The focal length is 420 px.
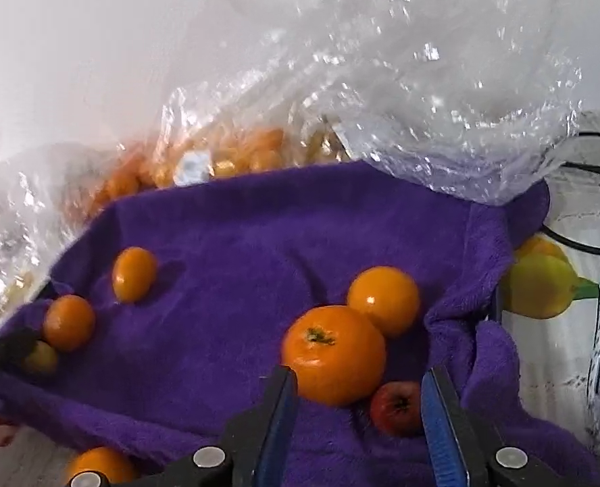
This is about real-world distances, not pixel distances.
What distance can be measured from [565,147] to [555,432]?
0.161 meters

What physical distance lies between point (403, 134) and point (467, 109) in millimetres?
47

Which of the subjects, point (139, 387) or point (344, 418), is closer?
point (344, 418)

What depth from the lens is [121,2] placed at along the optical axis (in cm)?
42.9

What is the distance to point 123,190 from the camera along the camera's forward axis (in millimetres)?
460

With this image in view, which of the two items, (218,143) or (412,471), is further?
(218,143)

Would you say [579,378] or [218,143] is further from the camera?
[218,143]

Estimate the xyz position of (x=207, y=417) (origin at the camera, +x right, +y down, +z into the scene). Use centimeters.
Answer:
(-4.8, 8.4, 18.9)

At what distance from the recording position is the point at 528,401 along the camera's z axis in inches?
5.74

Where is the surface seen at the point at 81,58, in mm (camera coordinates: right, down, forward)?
(-317, -263, 491)

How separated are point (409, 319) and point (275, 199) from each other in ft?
0.520

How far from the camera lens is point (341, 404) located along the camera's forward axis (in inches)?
6.23

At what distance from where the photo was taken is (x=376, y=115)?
28.8 centimetres

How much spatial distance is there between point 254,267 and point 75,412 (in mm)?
146

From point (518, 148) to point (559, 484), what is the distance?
19.9 cm

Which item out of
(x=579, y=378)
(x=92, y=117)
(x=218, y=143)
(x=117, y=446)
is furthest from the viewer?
(x=92, y=117)

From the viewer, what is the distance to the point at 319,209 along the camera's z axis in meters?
0.293

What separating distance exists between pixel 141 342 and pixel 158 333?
0.013 meters

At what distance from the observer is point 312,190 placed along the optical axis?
293mm

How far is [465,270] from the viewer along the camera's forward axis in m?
0.185

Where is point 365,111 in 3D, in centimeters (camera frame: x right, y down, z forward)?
(4.7, -9.9, 29.6)

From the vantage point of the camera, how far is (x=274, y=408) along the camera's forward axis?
92 mm

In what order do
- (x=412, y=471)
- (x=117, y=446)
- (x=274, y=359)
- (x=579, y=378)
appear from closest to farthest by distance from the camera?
1. (x=412, y=471)
2. (x=579, y=378)
3. (x=117, y=446)
4. (x=274, y=359)
